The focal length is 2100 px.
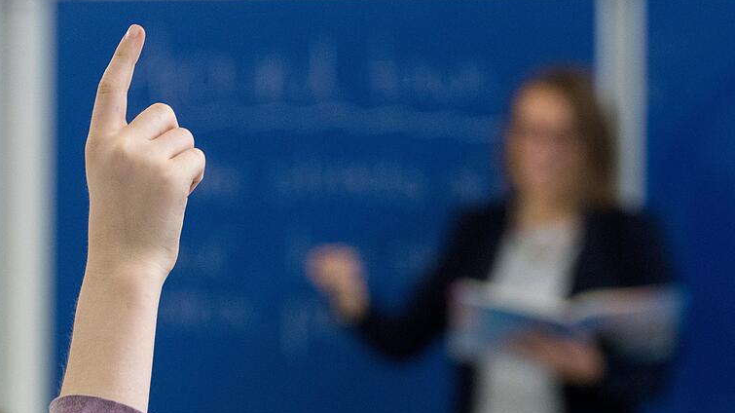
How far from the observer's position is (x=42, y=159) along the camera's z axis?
17.3 ft

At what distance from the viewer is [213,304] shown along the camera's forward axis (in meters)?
5.20

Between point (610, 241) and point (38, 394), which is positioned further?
point (38, 394)

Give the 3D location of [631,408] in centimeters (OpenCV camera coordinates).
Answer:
(53, 41, 424)

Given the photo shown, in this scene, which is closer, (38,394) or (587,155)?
(587,155)

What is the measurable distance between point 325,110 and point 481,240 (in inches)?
35.2

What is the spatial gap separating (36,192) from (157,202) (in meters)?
4.07

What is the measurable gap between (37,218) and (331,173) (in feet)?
2.47

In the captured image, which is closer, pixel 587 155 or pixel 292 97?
pixel 587 155

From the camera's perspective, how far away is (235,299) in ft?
17.1

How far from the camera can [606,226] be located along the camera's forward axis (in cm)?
425

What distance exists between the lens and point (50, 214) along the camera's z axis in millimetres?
5270

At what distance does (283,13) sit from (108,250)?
156 inches

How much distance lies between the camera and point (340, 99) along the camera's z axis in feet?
17.1

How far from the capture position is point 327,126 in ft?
17.1

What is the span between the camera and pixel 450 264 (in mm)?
4469

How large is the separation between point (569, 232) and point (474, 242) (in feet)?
0.76

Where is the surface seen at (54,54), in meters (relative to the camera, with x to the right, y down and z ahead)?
(-0.78, -0.38, 5.25)

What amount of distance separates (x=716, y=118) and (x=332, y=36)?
0.97m

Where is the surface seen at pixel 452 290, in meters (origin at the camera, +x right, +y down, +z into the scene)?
(0.18, 0.18, 4.46)

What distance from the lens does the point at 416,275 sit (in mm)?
5191
